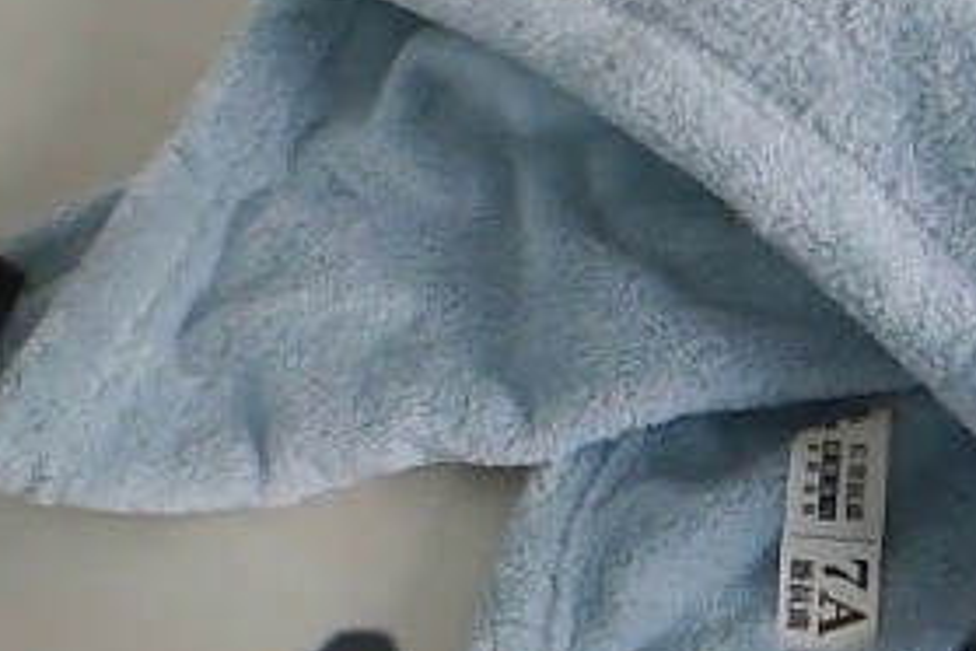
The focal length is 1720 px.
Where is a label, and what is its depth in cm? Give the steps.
Pixel: (841, 456)
Edge pixels: (825, 649), (839, 418)
Apparent size = sqrt((839 - 825)^2 + (649 - 418)^2) = 231 px
True size: about 4.8 cm
Depth = focal length * true size / apparent size = 1720 * 4.8 / 231 = 35.7 cm
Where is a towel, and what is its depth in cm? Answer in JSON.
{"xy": [949, 183], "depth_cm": 34.0}
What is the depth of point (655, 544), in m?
0.369
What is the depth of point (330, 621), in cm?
37.7
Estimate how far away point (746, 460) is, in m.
0.371
